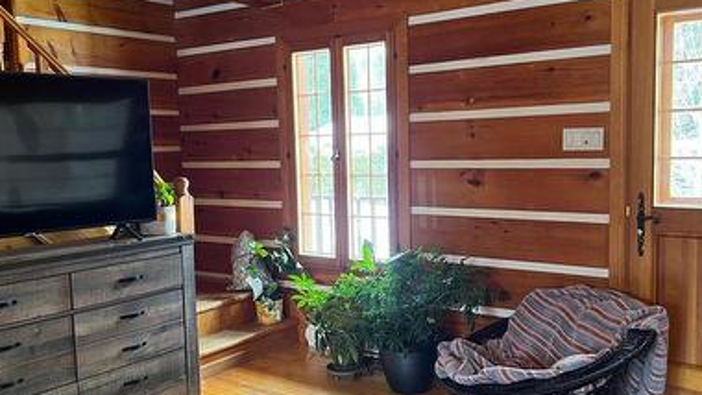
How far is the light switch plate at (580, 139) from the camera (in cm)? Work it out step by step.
Edge pixels: (561, 139), (605, 140)
True size: about 22.0 cm
Size in the image = sqrt((605 - 561)^2 + (140 - 139)^2) = 44 px
Focal length: about 660 px
Depth = focal length * true size / size in the image = 660 * 22.0 / 44 = 330.0 cm
